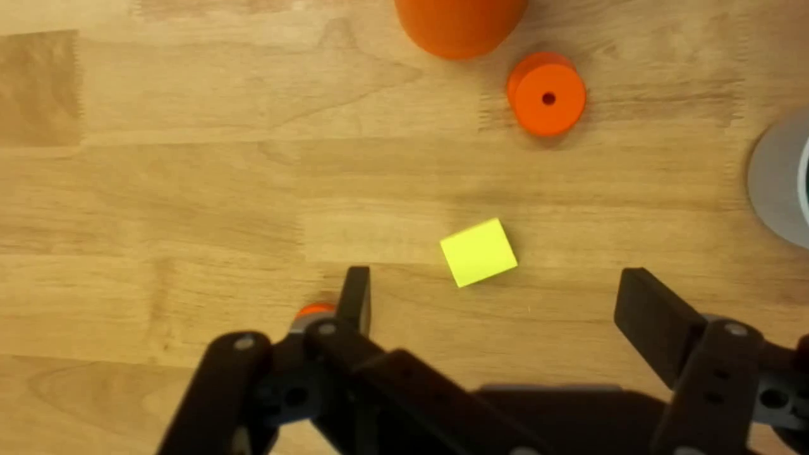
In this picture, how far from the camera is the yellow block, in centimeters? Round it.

24 cm

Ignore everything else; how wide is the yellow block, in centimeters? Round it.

3 cm

